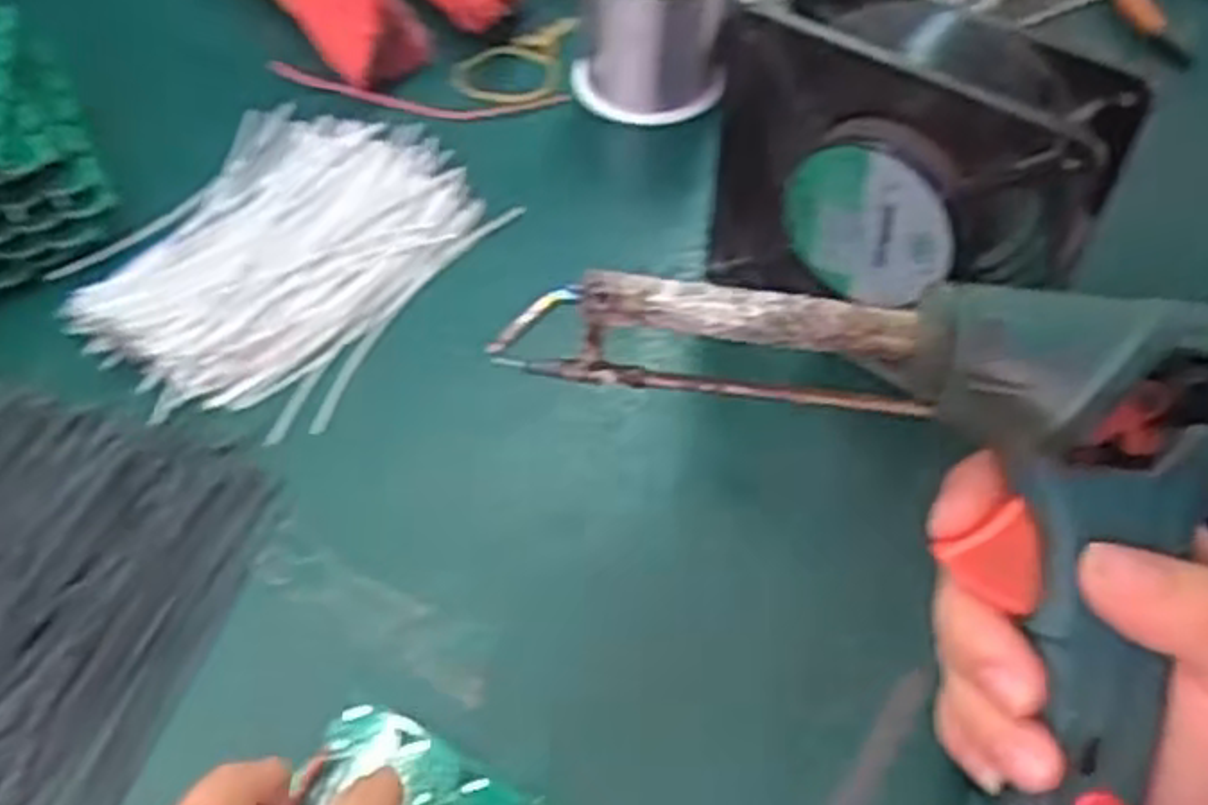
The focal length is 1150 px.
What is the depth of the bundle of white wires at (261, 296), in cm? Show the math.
Endpoints: (416, 129), (157, 416)
Physical size ≈ 15.7 cm
Apparent size = √((416 − 157)² + (416 − 129)²) = 387 px
Distance from the camera = focal length × physical size / apparent size = 1150 × 15.7 / 387 = 46.7 cm
